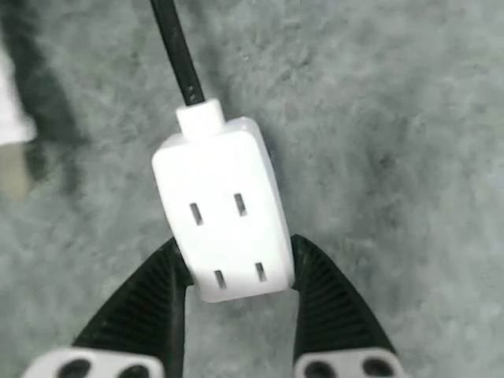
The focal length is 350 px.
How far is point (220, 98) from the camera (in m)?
0.109
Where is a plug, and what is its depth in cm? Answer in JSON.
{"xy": [216, 180], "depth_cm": 9.5}
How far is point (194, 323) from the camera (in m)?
0.138
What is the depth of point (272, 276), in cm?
10.9
